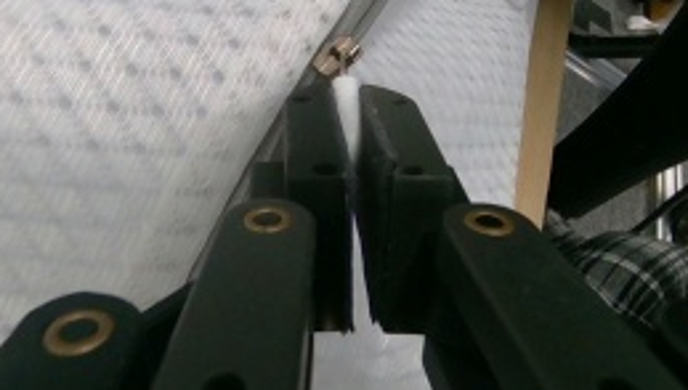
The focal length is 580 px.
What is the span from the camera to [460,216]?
7.9 cm

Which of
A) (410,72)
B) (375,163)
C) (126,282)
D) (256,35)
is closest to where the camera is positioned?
(375,163)

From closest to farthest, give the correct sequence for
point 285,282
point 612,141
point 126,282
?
point 285,282, point 126,282, point 612,141

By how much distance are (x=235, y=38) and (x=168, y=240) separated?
0.058 meters

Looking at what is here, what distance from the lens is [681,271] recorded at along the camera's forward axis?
12.44 inches

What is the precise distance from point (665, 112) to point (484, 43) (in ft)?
0.755

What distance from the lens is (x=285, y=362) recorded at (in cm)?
5.6

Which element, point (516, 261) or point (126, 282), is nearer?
point (516, 261)

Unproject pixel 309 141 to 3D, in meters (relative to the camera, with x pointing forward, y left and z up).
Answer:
(0.096, 0.006, 0.009)

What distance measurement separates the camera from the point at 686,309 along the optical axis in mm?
67

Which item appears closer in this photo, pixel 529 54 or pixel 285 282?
pixel 285 282

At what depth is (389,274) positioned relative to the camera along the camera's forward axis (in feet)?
0.291

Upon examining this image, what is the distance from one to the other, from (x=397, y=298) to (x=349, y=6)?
0.106m

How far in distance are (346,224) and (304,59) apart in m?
0.082

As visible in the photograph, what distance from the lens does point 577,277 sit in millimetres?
68

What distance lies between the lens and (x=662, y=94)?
37.4cm

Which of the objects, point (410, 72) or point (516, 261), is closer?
point (516, 261)

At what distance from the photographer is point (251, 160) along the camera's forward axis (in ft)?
0.495

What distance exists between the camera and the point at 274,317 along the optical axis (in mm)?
61

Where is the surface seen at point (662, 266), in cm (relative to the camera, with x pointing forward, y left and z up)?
(30.7, -16.2, -3.6)

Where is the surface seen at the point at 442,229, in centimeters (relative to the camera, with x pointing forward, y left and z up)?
(7.8, -1.3, -0.4)
